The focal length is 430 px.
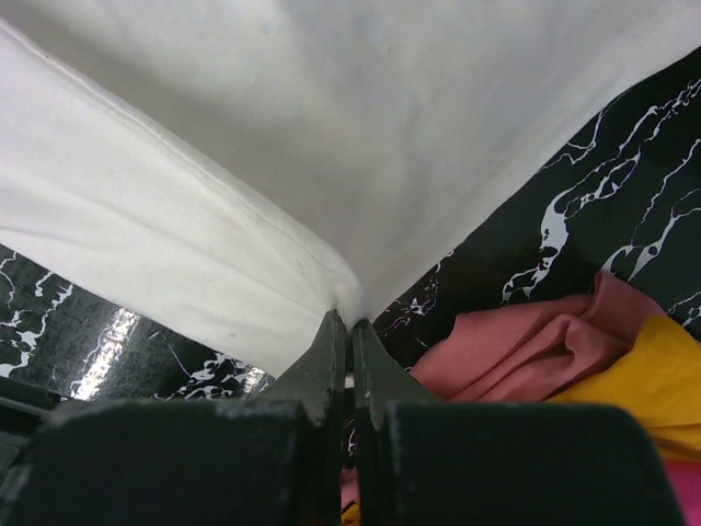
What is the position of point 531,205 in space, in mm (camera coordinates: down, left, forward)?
(-31, -88, 212)

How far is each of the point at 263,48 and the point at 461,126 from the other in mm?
87

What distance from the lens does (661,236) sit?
23.1cm

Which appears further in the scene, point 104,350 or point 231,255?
point 104,350

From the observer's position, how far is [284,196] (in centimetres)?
19.3

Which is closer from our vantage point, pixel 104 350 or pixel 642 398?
pixel 642 398

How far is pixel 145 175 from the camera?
17.0 cm

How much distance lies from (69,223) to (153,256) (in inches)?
1.44

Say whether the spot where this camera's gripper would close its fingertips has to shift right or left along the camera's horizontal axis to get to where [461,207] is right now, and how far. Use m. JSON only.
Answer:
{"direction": "right", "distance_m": 0.053}

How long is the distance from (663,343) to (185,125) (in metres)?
0.231

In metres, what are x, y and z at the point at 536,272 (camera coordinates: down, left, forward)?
(0.002, -0.099, 0.234)

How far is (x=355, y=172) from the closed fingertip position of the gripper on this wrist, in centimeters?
7.4

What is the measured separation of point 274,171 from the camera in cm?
18.7

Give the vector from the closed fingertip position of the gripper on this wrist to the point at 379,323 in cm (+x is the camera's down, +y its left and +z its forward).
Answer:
(1.2, -1.6, 9.2)

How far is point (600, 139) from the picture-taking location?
0.197 m

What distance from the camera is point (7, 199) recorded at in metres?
0.174

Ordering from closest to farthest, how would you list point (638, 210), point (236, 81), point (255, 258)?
point (236, 81), point (255, 258), point (638, 210)

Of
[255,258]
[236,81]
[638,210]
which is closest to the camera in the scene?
[236,81]

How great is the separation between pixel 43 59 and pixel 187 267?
0.093 m

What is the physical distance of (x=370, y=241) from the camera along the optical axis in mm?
210

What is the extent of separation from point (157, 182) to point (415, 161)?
4.30 inches

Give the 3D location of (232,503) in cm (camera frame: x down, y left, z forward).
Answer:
(1.6, 0.8, 2.9)

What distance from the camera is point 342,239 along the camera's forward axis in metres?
0.207

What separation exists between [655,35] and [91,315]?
0.924ft

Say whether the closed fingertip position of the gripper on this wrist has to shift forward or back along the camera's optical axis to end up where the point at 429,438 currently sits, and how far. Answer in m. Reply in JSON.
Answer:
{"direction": "back", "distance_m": 0.118}

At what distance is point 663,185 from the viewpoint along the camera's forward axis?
21.4 cm
